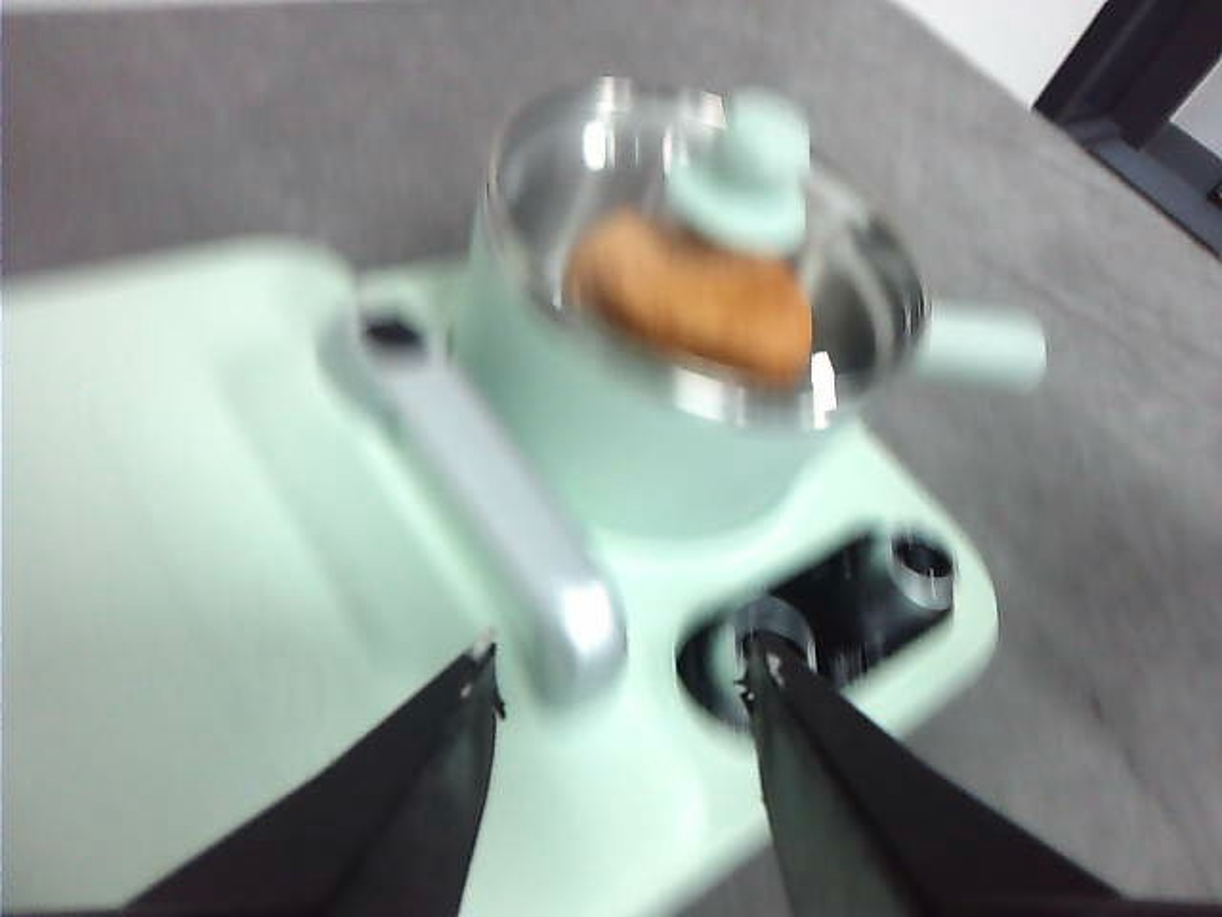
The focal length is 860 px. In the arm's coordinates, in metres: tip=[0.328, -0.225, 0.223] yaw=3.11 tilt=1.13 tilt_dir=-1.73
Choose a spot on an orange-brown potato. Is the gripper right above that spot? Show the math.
Orange-brown potato: at (692, 293)
Spot straight below the gripper: (510, 865)
Offset right in the picture ≈ 0.036 m
Offset up in the picture ≈ 0.167 m
Picture right, in the arm's axes = (cos(yaw), sin(yaw)) = (cos(3.11), sin(3.11)) = (-1.000, 0.032)
Picture up, in the arm's axes = (-sin(yaw), cos(yaw)) = (-0.032, -1.000)
Move = offset right × picture right + offset up × picture up = 0.036 × (-1.000, 0.032) + 0.167 × (-0.032, -1.000) = (-0.041, -0.166) m
Target = tip + move = (0.328, -0.225) + (-0.041, -0.166) = (0.287, -0.391) m
Distance to move = √((-0.041)² + (-0.166)²) = 0.171 m
Lined up (within 0.02 m)? 0.171 ≥ 0.02, so no
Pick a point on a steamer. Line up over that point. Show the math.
Steamer: at (650, 411)
Spot straight below the gripper: (510, 865)
Offset right in the picture ≈ 0.022 m
Offset up in the picture ≈ 0.114 m
Picture right, in the arm's axes = (cos(yaw), sin(yaw)) = (cos(3.11), sin(3.11)) = (-1.000, 0.032)
Picture up, in the arm's axes = (-sin(yaw), cos(yaw)) = (-0.032, -1.000)
Move = offset right × picture right + offset up × picture up = 0.022 × (-1.000, 0.032) + 0.114 × (-0.032, -1.000) = (-0.026, -0.113) m
Target = tip + move = (0.328, -0.225) + (-0.026, -0.113) = (0.302, -0.338) m
Distance to move = √((-0.026)² + (-0.113)²) = 0.116 m
Lined up before moving (within 0.02 m)? 0.116 ≥ 0.02, so no
